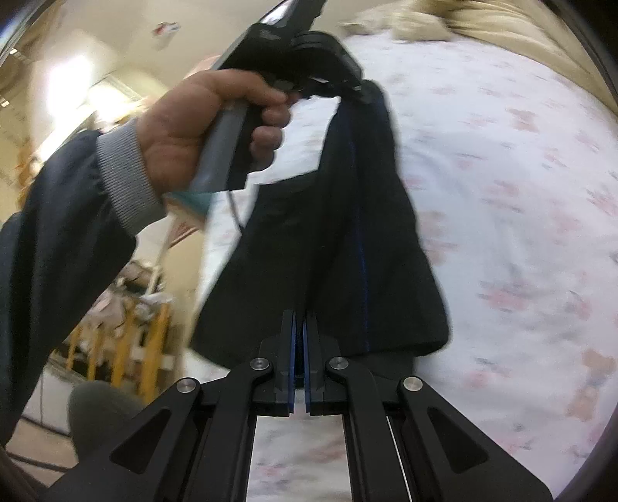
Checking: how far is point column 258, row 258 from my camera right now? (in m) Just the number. 0.358
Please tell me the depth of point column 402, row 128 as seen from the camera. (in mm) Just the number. 302
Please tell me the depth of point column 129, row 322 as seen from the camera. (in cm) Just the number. 114.4
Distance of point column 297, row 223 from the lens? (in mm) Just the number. 344
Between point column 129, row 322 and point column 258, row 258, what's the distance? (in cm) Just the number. 132.9
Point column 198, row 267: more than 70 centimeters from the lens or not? Yes.
